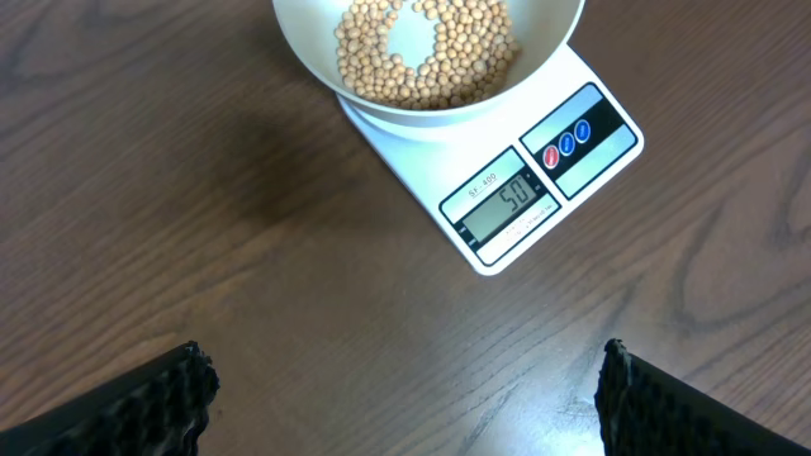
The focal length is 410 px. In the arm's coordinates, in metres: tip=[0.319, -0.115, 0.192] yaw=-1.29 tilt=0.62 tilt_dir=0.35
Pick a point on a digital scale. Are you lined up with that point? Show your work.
Digital scale: at (499, 171)
Spot straight below the gripper: (420, 320)
Offset right in the image ≈ 0.055 m
Offset up in the image ≈ 0.103 m
Image right, in the arm's axes = (cos(yaw), sin(yaw)) = (cos(-1.29), sin(-1.29)) = (0.277, -0.961)
Image up, in the arm's axes = (-sin(yaw), cos(yaw)) = (0.961, 0.277)
Move = offset right × image right + offset up × image up = 0.055 × (0.277, -0.961) + 0.103 × (0.961, 0.277) = (0.114, -0.024) m
New position = tip + move = (0.319, -0.115) + (0.114, -0.024) = (0.433, -0.139) m
Distance to move = √(0.114² + (-0.024)²) = 0.116 m
Lined up (within 0.02 m)? 0.116 ≥ 0.02, so no
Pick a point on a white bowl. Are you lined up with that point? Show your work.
White bowl: at (550, 27)
Spot straight below the gripper: (420, 320)
Offset right in the image ≈ 0.075 m
Offset up in the image ≈ 0.170 m
Image right, in the arm's axes = (cos(yaw), sin(yaw)) = (cos(-1.29), sin(-1.29)) = (0.277, -0.961)
Image up, in the arm's axes = (-sin(yaw), cos(yaw)) = (0.961, 0.277)
Move = offset right × image right + offset up × image up = 0.075 × (0.277, -0.961) + 0.170 × (0.961, 0.277) = (0.184, -0.025) m
New position = tip + move = (0.319, -0.115) + (0.184, -0.025) = (0.503, -0.140) m
Distance to move = √(0.184² + (-0.025)²) = 0.186 m
Lined up (within 0.02 m)? 0.186 ≥ 0.02, so no
